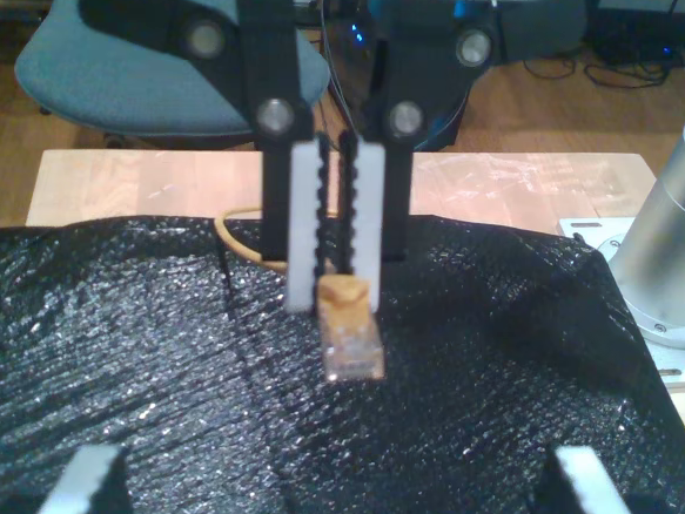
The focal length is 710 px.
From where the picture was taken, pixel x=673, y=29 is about 253.3 cm away.
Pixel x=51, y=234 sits 49.4 cm from the camera.
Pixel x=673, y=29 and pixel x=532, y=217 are 222.1 cm apart.
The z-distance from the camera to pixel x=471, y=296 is 50.1 cm.
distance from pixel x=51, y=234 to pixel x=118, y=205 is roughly 14.8 cm
